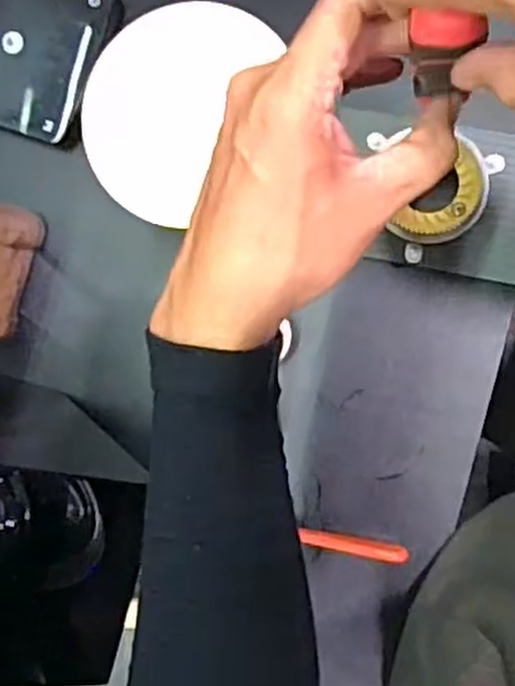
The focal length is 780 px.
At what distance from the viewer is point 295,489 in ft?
1.777

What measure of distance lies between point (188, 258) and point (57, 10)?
1.063 ft

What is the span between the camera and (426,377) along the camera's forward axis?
51.4 centimetres

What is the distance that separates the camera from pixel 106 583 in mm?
436

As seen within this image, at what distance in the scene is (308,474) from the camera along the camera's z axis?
539mm

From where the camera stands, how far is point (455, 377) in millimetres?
511

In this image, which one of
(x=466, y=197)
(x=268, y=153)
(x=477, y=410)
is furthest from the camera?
(x=477, y=410)

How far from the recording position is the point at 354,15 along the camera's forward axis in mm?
273

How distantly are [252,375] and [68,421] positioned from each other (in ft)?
0.927

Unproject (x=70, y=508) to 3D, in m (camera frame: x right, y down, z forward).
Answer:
(-0.103, 0.091, 0.451)

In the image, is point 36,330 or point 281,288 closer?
point 281,288

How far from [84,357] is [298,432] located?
0.163m

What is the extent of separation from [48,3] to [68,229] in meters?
0.161

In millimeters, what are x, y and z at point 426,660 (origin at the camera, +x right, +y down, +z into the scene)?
(94, 173, 443)

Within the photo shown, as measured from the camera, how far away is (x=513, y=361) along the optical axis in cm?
141.7

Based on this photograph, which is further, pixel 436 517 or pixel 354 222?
pixel 436 517

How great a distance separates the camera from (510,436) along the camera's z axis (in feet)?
4.591

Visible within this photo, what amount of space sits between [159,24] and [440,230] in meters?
0.221

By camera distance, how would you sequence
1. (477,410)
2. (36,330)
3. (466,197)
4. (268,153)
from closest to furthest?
1. (268,153)
2. (466,197)
3. (477,410)
4. (36,330)

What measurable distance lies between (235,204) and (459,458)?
0.290 m

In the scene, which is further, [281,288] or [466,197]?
[466,197]

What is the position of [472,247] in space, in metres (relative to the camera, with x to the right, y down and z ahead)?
(0.141, -0.062, 0.499)

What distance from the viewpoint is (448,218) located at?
0.463 metres
